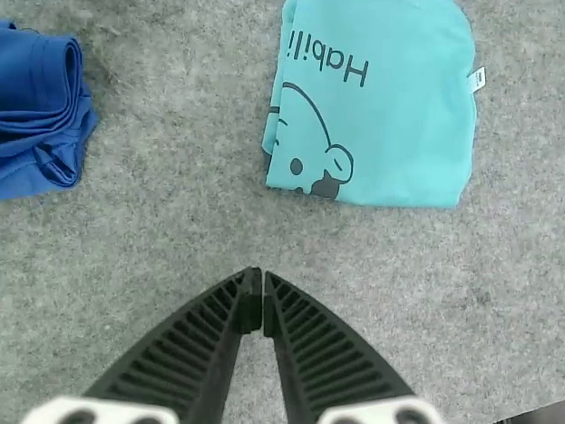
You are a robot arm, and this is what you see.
**Question:** Need to know how much deeper the teal shirt near (371, 104) is than the blue shirt near (31, 104).
Options: 0.138 metres | 0.063 metres
**Answer:** 0.063 metres

**Question:** Depth to point (12, 103), please.
Options: 0.228 metres | 0.107 metres
**Answer:** 0.228 metres

**Question:** Give an estimate of the distance between the blue shirt near (31, 104) and point (533, 18).
Options: 0.949 metres | 0.250 metres | 0.609 metres | 0.390 metres
**Answer:** 0.390 metres

